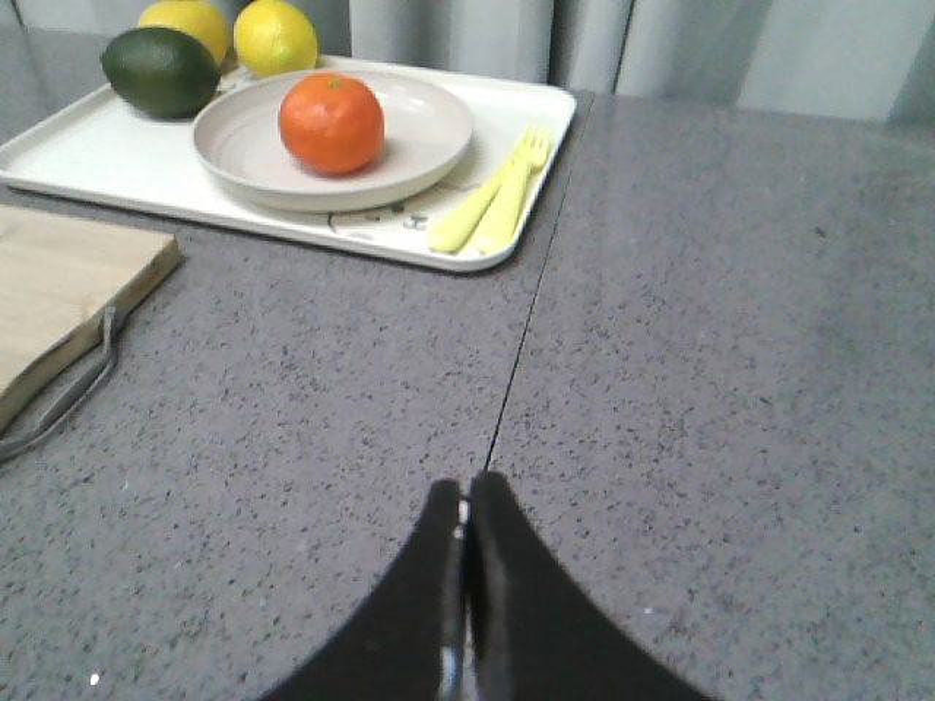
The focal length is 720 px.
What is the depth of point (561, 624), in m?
0.072
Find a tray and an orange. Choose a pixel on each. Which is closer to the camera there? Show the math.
Tray: at (95, 152), depth ≈ 54.1 cm
Orange: at (332, 113), depth ≈ 47.7 cm
Compare the depths: 47.7 < 54.1
Closer to the camera: orange
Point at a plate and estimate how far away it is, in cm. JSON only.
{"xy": [430, 124], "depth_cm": 58.6}
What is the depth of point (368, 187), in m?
0.457
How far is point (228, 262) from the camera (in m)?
0.440
